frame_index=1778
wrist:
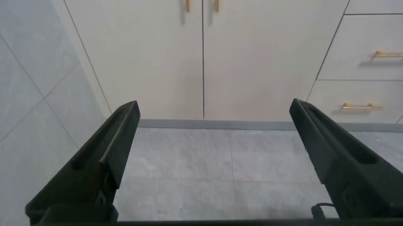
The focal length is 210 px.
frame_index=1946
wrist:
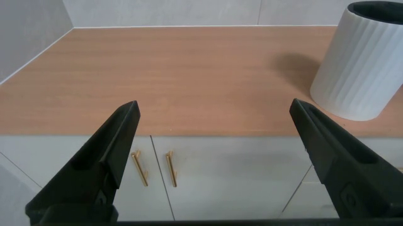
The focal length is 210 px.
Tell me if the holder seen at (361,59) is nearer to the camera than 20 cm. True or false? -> False.
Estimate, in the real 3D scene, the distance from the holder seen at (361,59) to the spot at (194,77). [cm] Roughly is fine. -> Roughly 35 cm.
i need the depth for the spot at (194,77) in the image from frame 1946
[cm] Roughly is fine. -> Roughly 54 cm.
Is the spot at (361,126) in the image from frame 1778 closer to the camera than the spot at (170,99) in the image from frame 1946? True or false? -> False.
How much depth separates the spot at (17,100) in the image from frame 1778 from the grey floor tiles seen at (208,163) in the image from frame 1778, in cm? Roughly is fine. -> Roughly 36 cm.
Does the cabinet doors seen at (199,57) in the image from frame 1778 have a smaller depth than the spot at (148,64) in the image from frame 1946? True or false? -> False.
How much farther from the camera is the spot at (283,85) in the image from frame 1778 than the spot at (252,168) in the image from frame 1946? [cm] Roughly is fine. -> 25 cm.
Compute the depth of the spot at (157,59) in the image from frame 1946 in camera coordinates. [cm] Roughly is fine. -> Roughly 61 cm.
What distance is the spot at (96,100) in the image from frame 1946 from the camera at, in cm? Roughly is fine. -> Roughly 47 cm.
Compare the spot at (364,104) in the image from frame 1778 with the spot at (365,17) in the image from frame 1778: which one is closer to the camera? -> The spot at (365,17) in the image from frame 1778.
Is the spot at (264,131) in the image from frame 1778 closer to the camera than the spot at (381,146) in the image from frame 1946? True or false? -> False.
